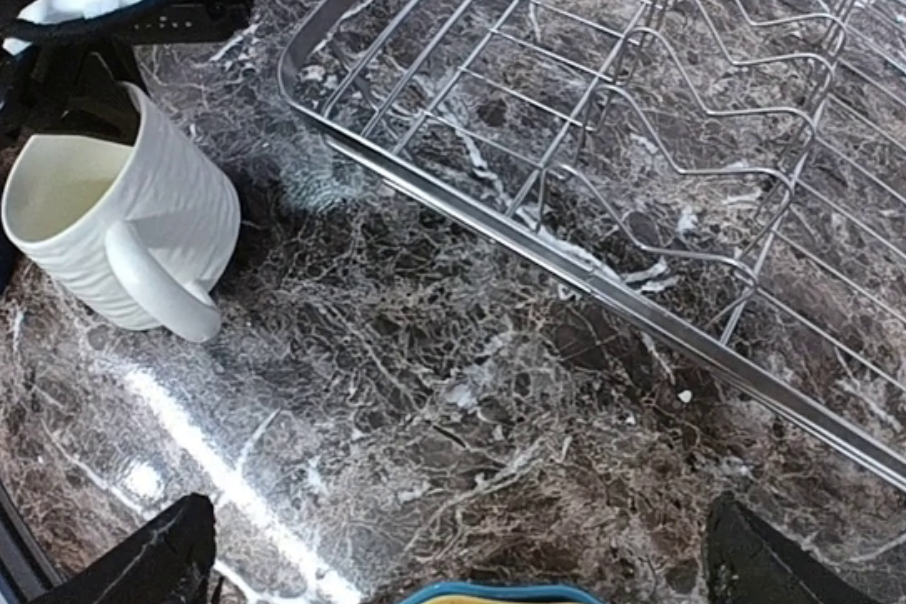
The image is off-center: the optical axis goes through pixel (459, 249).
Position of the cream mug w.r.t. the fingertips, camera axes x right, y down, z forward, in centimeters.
(-13.4, -6.2, 11.3)
